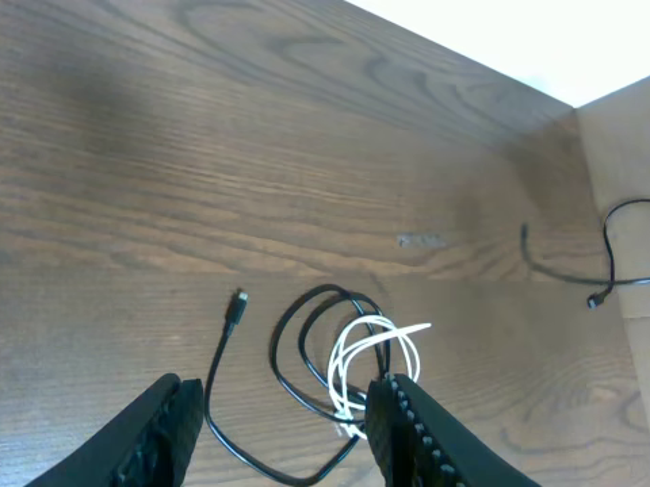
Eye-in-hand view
Question: Along the viewing direction, how far away is the surface at (599,177)?
A) 20.2 centimetres B) 176.5 centimetres C) 41.7 centimetres D) 85.7 centimetres
Answer: D

Question: Is the surface at (134,245) more than 10 centimetres from where the picture was taken?
A) No B) Yes
Answer: B

Question: The surface at (206,390) — depth?
A) 33.6 centimetres B) 62.9 centimetres
Answer: A

Question: Which is closer: the surface at (251,449), the surface at (38,432)?
A) the surface at (38,432) B) the surface at (251,449)
Answer: A

